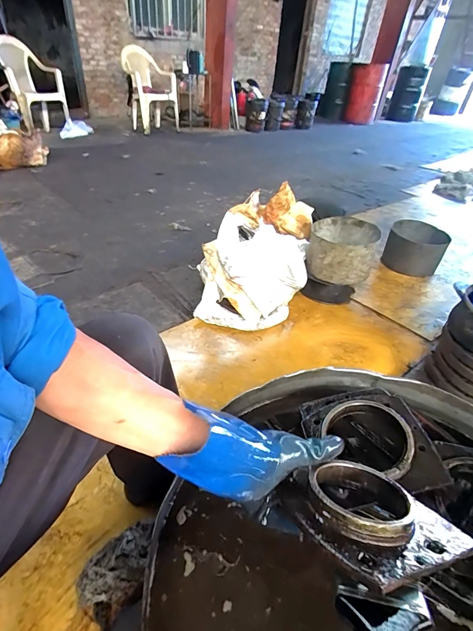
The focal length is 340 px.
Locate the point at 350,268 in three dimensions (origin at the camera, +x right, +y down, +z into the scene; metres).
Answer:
(0.466, -0.191, 1.407)

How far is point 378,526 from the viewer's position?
30.2cm

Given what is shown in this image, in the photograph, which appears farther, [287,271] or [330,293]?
[330,293]

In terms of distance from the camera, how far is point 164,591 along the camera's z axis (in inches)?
14.47

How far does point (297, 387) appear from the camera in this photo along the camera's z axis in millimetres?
606

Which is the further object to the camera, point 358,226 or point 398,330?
point 358,226

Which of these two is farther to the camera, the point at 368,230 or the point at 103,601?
the point at 368,230

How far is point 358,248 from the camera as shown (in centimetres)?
134.8

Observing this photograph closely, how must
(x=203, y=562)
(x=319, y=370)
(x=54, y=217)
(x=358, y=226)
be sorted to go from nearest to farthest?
(x=203, y=562), (x=319, y=370), (x=358, y=226), (x=54, y=217)

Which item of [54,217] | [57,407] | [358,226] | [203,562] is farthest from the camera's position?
[54,217]

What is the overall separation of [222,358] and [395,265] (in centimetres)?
108.3

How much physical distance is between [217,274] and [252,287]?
0.574 ft

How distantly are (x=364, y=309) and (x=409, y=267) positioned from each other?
40.2 cm

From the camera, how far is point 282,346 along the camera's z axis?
131.6 cm

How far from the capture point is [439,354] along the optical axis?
1.094 meters

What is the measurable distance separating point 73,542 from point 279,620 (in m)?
0.568

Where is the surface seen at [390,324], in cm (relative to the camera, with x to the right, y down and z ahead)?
(63.3, 3.9, 140.9)

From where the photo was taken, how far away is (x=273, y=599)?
0.376 meters

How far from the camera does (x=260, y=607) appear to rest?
0.369 meters

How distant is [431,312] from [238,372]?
0.878 m

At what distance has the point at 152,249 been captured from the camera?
6.007 feet

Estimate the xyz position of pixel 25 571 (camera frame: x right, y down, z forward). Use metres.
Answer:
(-0.441, 0.535, 0.670)

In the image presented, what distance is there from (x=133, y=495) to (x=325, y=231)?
1.317m
